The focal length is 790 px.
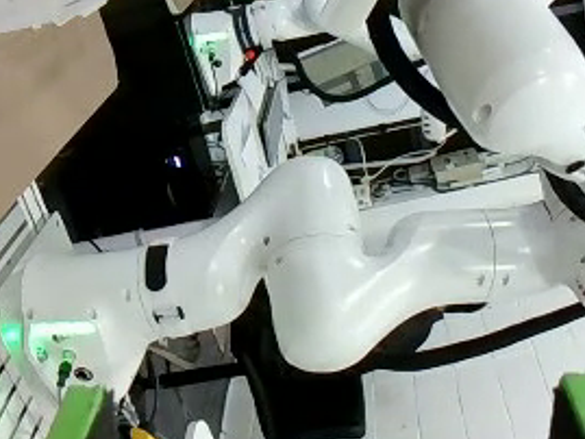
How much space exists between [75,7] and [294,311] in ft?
1.167

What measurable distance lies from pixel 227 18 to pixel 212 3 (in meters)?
0.186

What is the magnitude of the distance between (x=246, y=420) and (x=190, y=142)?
1.355 metres

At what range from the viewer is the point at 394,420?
321.1 cm

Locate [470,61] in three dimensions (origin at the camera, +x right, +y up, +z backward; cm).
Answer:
(11.7, 10.4, -50.2)

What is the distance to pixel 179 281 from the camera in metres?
0.848

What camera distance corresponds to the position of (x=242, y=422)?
3468 mm

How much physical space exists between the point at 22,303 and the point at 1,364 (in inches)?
3.07

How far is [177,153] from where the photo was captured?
2789 mm

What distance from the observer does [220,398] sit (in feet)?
11.691

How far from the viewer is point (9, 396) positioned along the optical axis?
810 mm

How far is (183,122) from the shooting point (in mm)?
2021

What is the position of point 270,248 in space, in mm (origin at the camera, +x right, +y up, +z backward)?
(-23, -31, -820)

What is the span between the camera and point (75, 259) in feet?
2.899

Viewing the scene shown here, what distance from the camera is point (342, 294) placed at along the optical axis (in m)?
0.751

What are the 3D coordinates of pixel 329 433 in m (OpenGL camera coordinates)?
(0.128, -0.776, -2.781)
